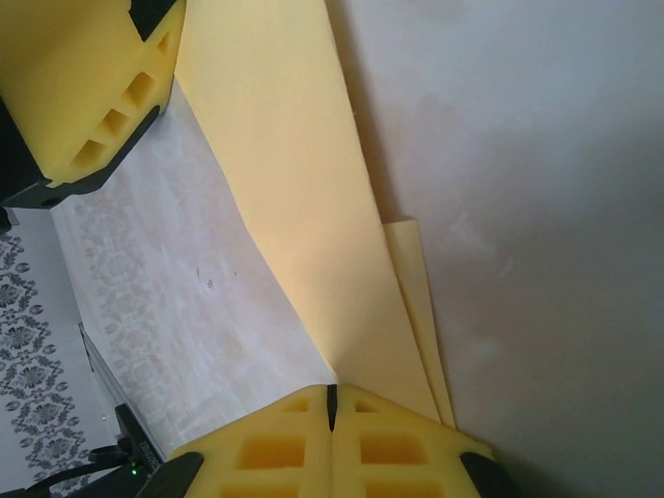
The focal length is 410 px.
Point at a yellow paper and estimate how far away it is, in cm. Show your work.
Location: (405, 243)
Endpoints: (400, 222), (432, 394)
Size in the image = √((432 − 400)² + (394 − 222)²) = 175 px
Physical size ≈ 3.1 cm
Depth = focal length × physical size ÷ size in the image = 410 × 3.1 ÷ 175 = 7.3 cm
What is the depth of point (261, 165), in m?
0.09
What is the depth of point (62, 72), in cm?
9.1
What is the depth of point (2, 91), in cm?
9.4
